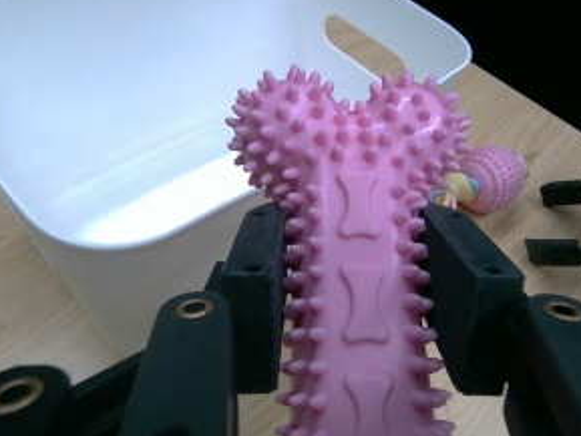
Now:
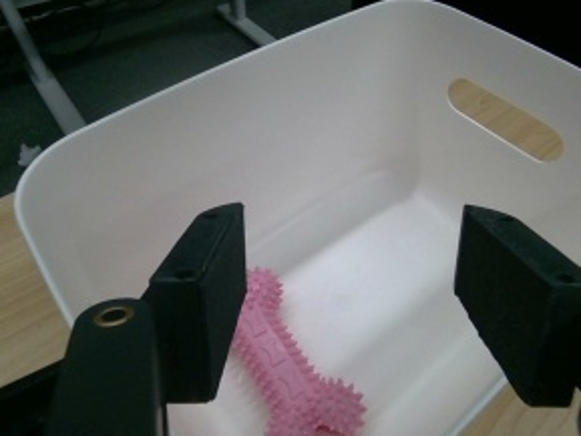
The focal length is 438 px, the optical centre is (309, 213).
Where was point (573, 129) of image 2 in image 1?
[411, 55]
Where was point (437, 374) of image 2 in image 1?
hidden
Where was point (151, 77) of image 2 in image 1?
hidden
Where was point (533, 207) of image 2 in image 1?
hidden
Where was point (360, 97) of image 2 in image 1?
[250, 28]
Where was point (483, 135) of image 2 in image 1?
[350, 66]
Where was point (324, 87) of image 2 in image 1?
[214, 10]
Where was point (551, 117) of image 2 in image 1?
[396, 46]
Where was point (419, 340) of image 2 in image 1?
hidden
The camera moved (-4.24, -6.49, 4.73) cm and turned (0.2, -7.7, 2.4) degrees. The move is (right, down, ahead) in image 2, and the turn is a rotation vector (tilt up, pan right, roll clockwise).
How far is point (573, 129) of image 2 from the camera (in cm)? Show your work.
In image 1: (411, 55)
Lens distortion: small
Without the rotation = (411, 55) rotated by (-0.2, 7.7, -2.4) degrees = (468, 45)
Disparity in x = 468 - 573 = -105 px
Pixels from centre = 468 - 309 = 159 px
Depth = (focal length · move right - pixels from centre · move ahead) / disparity = (438 · (-4.24) - 159 · 4.73) / (-105) = (-1857.12 - 752.07) / (-105) = -2609.19 / (-105) = 24.8 cm
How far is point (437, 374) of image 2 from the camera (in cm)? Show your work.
In image 1: hidden, so can't triangulate
Depth ≈ 27.1 cm
